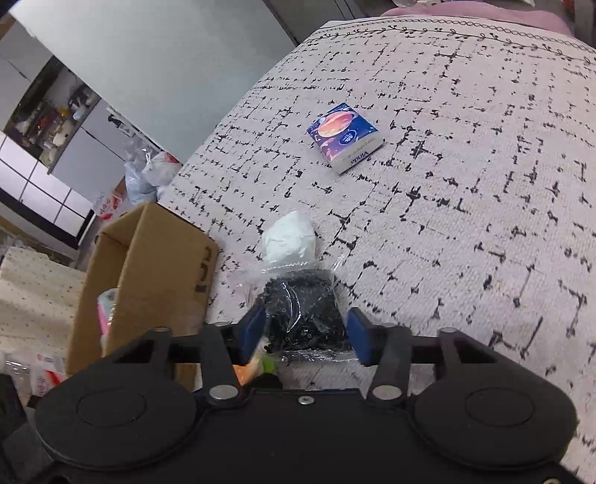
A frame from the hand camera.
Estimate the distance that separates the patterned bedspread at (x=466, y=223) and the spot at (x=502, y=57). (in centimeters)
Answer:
Roughly 21.7 cm.
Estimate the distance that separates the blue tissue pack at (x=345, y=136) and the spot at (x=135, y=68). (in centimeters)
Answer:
Roughly 124.3 cm.
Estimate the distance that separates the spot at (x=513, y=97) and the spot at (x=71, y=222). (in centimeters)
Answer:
Roughly 336.6 cm.
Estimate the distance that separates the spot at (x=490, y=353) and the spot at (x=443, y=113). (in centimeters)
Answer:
Roughly 21.0 cm.
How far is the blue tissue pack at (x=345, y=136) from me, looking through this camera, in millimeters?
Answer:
Around 224 mm.
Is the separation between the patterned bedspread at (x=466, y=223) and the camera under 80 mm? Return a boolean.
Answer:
false
